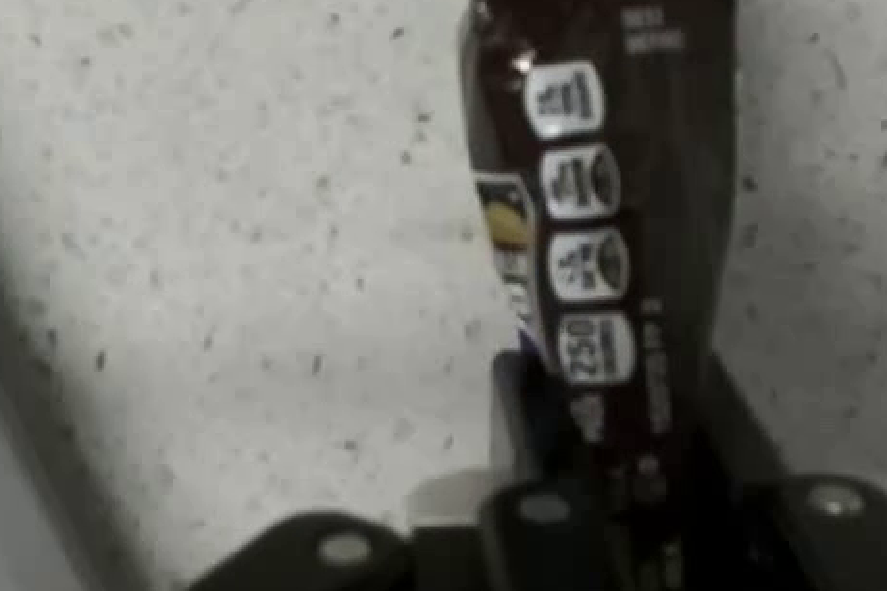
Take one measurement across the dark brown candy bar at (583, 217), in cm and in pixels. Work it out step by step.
True size ≈ 2.6 cm
Opposite edges: (485, 217), (730, 217)
Size in the image = 730 - 485 = 245 px
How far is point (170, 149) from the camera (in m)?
0.190
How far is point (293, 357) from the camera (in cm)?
19.7
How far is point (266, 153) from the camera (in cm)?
19.0
